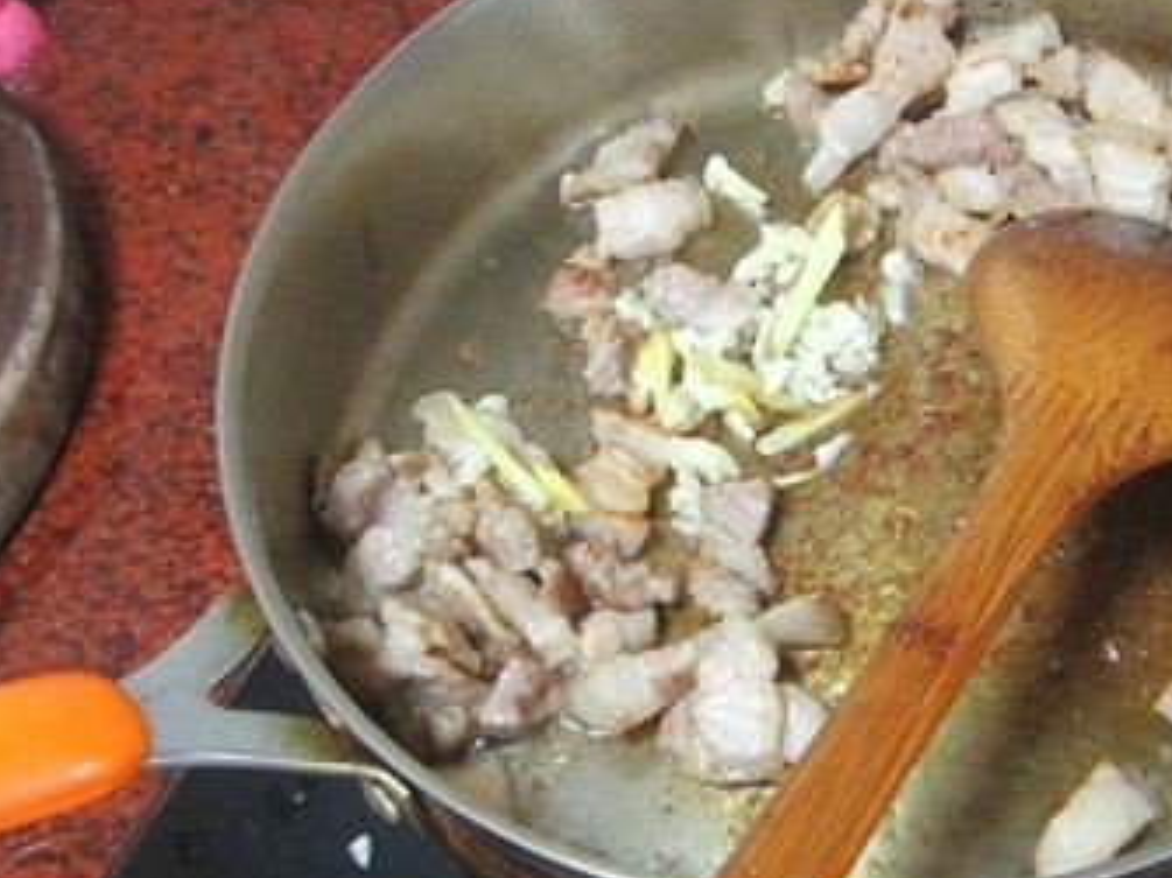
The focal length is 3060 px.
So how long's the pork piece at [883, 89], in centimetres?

5.0 centimetres

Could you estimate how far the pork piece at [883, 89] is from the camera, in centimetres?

68.5 centimetres

